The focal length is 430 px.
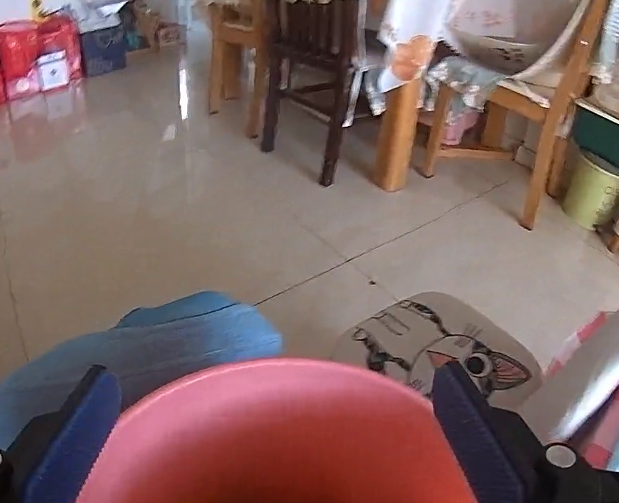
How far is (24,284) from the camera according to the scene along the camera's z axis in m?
0.957

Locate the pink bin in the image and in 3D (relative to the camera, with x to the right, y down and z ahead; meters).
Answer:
(278, 489), at (-0.020, 0.168, 0.272)

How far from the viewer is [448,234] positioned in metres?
1.249

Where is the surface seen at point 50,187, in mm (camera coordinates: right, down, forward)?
(-923, -233, 1335)

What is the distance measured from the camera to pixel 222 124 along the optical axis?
1772 mm

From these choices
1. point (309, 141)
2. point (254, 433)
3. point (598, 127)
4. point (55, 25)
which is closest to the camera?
point (254, 433)

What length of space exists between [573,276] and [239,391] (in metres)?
1.249

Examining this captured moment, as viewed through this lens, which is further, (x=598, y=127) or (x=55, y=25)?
(x=55, y=25)

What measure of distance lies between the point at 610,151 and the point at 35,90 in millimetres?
2975

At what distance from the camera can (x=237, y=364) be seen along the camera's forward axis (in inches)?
8.95

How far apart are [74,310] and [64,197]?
0.567 m

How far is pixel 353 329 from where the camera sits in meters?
0.584

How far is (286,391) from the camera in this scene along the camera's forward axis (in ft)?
0.773

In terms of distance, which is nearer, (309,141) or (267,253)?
(267,253)

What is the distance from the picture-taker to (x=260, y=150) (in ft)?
5.194

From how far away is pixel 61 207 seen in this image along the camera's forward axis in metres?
1.239

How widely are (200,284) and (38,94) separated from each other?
210.5cm

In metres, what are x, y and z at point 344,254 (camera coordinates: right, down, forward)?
(0.092, 0.008, 1.141)

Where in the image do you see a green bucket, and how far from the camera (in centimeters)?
[596,200], 128.3 centimeters
